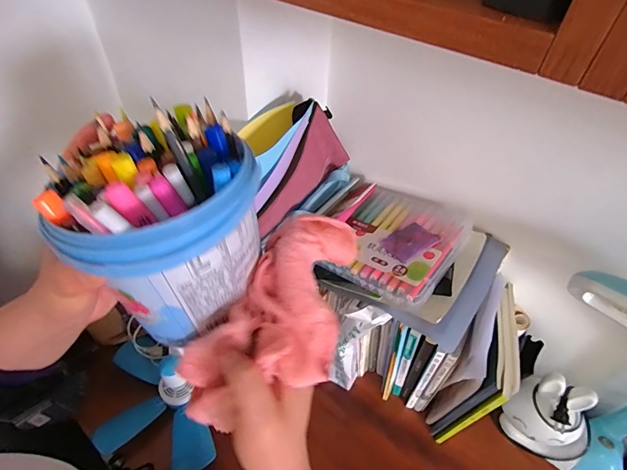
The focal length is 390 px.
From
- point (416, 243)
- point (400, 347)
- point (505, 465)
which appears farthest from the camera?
point (505, 465)

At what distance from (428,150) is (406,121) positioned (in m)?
0.06

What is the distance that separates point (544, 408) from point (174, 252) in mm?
678

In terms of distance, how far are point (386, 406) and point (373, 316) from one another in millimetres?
317

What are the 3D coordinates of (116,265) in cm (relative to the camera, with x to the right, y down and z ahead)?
(-10.5, 1.6, 20.7)

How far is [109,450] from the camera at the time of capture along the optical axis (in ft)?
2.14

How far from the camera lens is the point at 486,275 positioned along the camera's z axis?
0.59 m

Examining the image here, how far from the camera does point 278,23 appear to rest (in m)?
0.51

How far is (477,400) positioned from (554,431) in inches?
6.79

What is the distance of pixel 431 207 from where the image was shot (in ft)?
2.06

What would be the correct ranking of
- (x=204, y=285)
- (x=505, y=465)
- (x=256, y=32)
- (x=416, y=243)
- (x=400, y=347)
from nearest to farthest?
(x=204, y=285)
(x=256, y=32)
(x=416, y=243)
(x=400, y=347)
(x=505, y=465)

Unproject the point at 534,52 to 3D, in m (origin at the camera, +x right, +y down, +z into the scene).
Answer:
(0.100, -0.083, 0.175)

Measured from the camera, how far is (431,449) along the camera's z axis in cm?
72.1

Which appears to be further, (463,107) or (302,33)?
(463,107)

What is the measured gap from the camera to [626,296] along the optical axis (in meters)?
0.43

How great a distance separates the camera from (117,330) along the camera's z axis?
78.7 centimetres

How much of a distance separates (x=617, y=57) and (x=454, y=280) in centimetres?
42.8

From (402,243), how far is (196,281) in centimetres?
38.0

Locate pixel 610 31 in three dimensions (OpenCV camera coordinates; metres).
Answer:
(0.121, -0.083, 0.158)

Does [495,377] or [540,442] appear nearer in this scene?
[495,377]

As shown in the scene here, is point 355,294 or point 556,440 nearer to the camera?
point 355,294

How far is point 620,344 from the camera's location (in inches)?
24.15

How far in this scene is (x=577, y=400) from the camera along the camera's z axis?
610 millimetres
